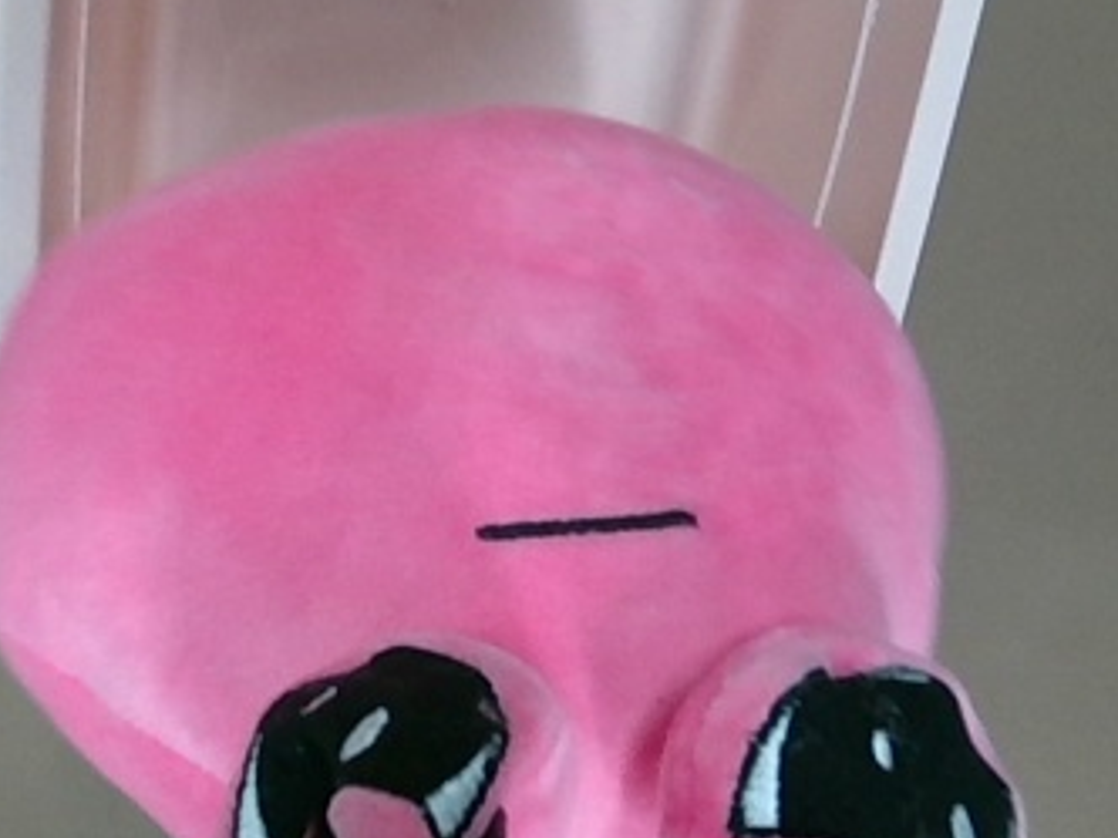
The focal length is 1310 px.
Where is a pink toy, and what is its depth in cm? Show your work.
Pixel: (442, 472)
Endpoints: (72, 737), (936, 544)
Apparent span = √((936 - 72)² + (737 - 544)²) = 885 px
Real span ≈ 15.3 cm
Depth = focal length × real span / apparent span = 1310 × 15.3 / 885 = 22.6 cm
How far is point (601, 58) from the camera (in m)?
0.45
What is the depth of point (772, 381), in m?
0.22
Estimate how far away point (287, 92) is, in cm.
43.9
